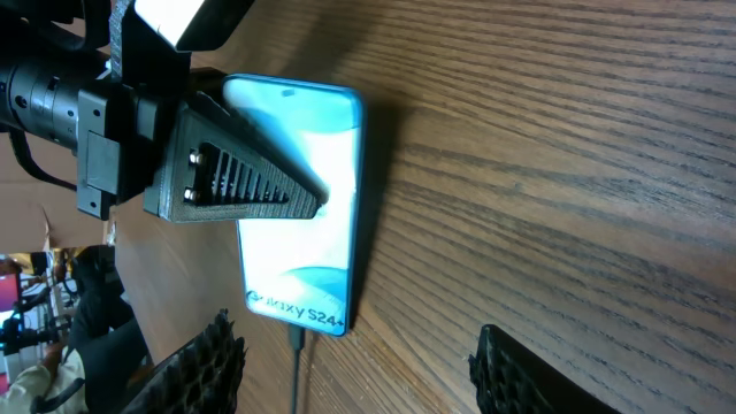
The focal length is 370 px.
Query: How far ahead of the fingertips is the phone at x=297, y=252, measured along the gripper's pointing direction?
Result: about 11.7 cm
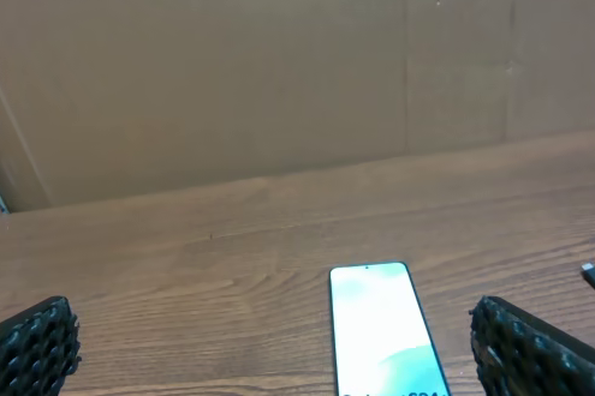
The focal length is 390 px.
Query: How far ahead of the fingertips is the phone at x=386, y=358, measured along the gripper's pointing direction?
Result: about 13.1 cm
